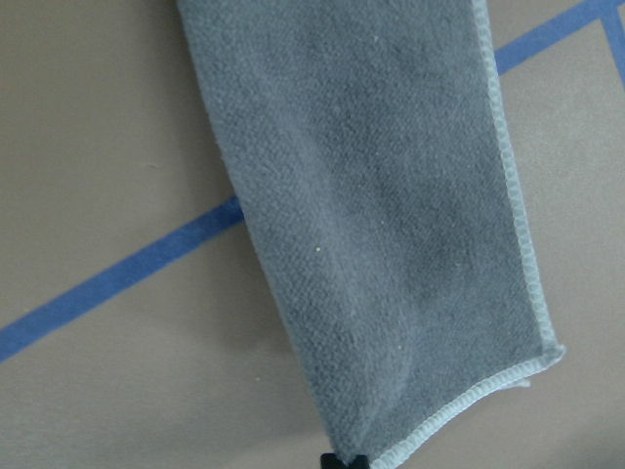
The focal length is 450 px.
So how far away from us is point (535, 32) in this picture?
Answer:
That's 19.8 cm.
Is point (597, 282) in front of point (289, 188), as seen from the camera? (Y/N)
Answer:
N.
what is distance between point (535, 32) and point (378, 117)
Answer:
Approximately 8.8 cm.
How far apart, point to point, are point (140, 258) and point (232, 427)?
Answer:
The distance is about 8.0 cm.
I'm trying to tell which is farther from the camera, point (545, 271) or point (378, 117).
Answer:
Farther: point (545, 271)
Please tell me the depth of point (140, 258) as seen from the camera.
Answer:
It's roughly 17.2 cm from the lens.
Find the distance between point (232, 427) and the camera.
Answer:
Approximately 18.9 cm.
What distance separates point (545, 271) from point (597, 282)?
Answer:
Around 3.2 cm.
